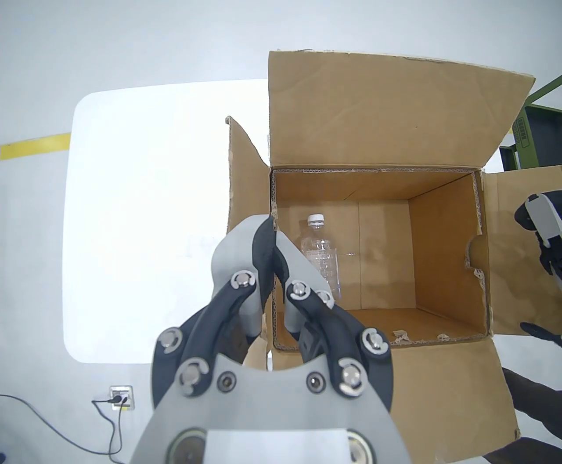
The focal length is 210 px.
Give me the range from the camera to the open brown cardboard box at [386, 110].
23.0 centimeters
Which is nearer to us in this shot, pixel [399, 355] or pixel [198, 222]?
pixel [399, 355]
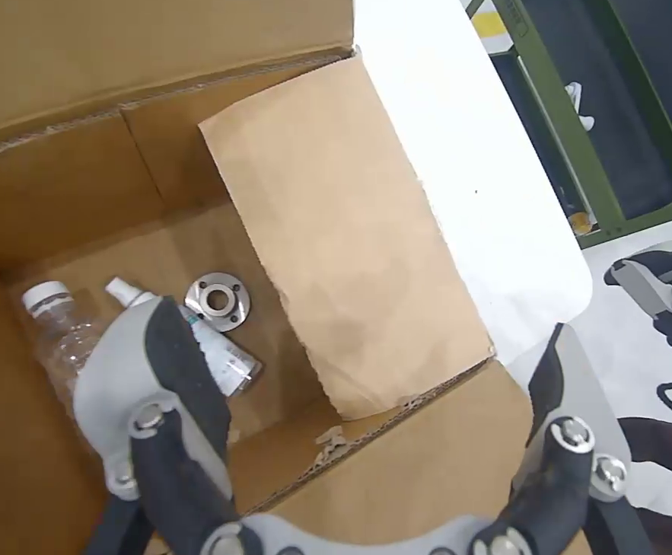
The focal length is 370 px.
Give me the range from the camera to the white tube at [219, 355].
31.6 centimeters
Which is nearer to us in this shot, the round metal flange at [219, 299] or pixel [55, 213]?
pixel [55, 213]
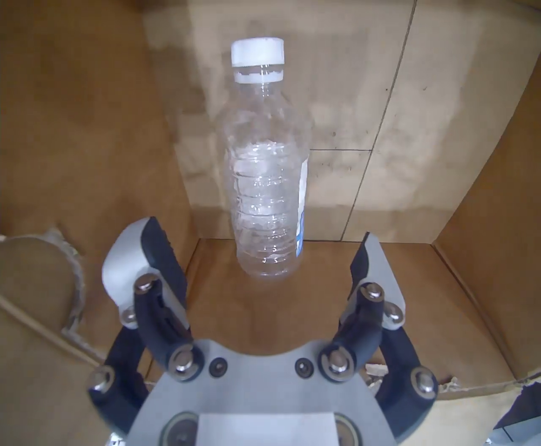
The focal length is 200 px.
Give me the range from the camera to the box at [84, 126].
9.0 centimeters
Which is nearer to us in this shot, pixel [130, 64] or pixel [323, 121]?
pixel [130, 64]
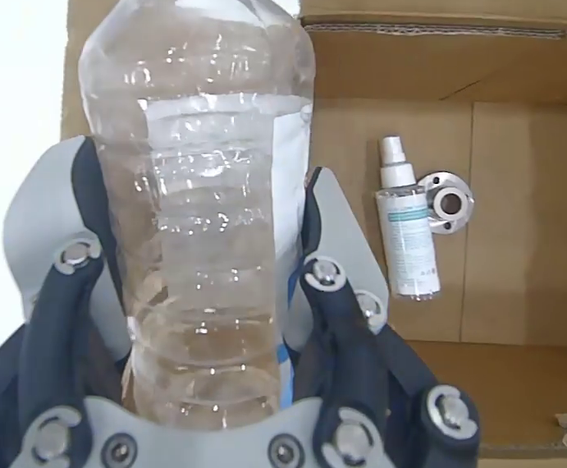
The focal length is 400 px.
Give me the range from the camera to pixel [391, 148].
35.5 centimeters
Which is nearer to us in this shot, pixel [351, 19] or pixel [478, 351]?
pixel [351, 19]
